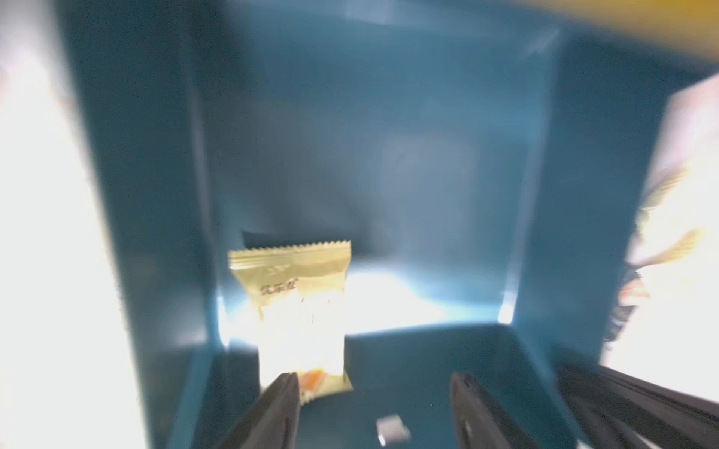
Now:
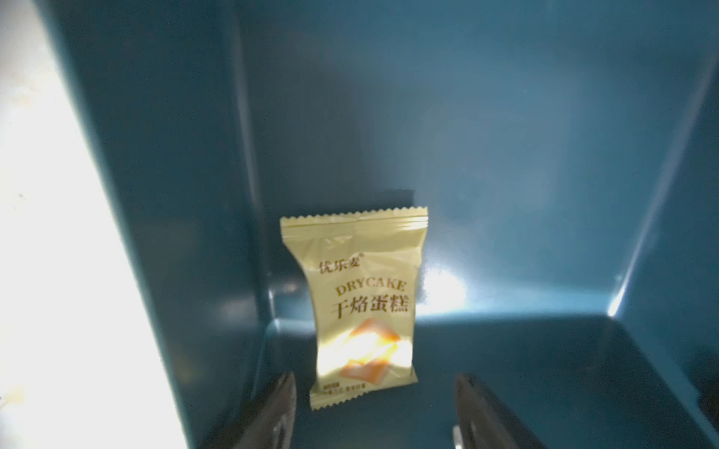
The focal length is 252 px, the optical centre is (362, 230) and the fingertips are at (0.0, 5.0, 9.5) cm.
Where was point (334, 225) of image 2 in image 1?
[275, 256]
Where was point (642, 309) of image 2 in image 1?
[524, 317]
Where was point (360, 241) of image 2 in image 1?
[296, 268]
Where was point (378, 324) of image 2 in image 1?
[313, 338]
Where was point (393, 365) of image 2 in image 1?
[327, 373]
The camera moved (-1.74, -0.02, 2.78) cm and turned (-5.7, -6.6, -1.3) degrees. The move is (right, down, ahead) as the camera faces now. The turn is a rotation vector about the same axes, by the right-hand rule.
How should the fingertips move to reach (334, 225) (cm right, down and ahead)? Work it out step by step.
Match in image 1: (275, 256)
Lens distortion: small
With the camera's turn undone = (275, 256) rotated by (5.7, 6.6, 1.3) degrees = (306, 229)
Shift in x = 306 - 334 = -28 px
Pixels from centre = 306 - 362 = -56 px
Depth = (focal length × move right - pixels from centre × move ahead) / shift = (252 × (-1.74) - (-56) × 2.78) / (-28) = (-438.48 - (-155.68)) / (-28) = -282.8 / (-28) = 10.1 cm
Right of the camera = (x - centre x) × depth / focal length = (334 - 362) × 10.1 / 252 = -1.1 cm
Down from the camera = (y - centre y) × depth / focal length = (225 - 230) × 10.1 / 252 = -0.2 cm
From the fingertips = (right, down, depth) - fingertips = (-1.1, -0.2, 10.1) - (0.0, 5.0, 9.5) = (-1.1, -5.2, 0.6) cm
Between the fingers? no
